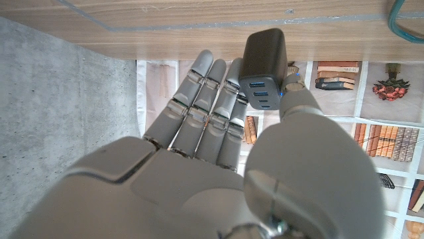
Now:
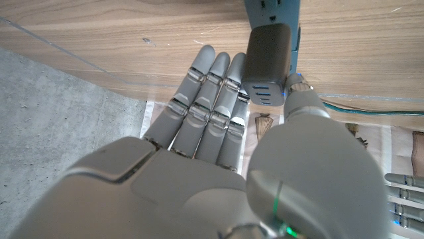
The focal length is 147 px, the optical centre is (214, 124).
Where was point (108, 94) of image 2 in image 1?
[84, 54]
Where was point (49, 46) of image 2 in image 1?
out of view
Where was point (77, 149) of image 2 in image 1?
[62, 130]
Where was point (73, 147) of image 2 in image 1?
[57, 128]
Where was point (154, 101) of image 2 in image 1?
[145, 59]
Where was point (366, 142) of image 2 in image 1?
[407, 84]
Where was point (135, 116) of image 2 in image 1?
[125, 82]
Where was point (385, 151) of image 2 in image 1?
out of view
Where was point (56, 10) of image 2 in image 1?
out of view
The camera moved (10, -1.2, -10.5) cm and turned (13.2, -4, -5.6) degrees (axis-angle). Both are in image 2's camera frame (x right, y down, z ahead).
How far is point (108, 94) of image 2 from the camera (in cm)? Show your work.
Match in image 1: (84, 54)
Lens distortion: small, but non-square pixels can throw off triangulation
Depth ≈ 70.4 cm
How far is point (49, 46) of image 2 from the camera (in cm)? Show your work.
Match in image 1: out of view, so can't triangulate
Depth ≈ 34.5 cm
